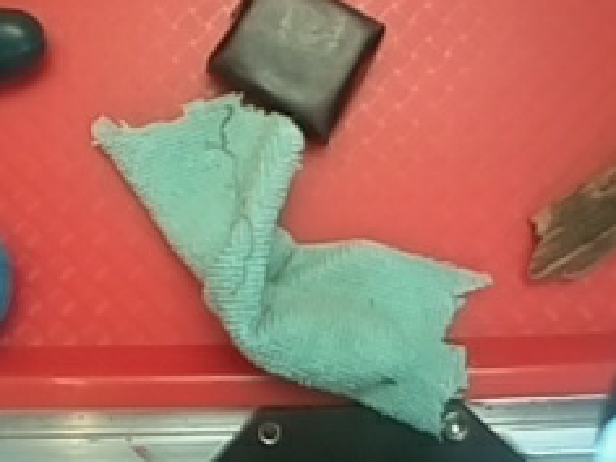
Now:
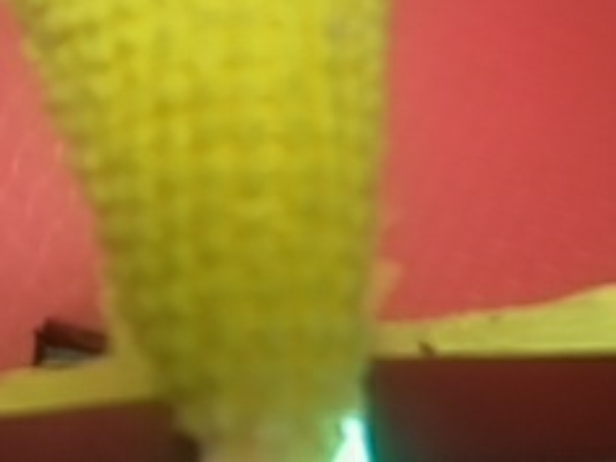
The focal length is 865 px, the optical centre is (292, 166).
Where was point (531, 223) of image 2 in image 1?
out of view
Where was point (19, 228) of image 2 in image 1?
out of view
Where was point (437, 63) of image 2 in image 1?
out of view
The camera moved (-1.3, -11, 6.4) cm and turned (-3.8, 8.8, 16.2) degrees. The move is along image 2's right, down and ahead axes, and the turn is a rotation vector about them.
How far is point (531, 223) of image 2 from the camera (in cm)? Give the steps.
In image 1: out of view, so can't triangulate
Depth ≈ 24.1 cm
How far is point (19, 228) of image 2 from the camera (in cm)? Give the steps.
In image 1: out of view, so can't triangulate
Depth ≈ 21.8 cm
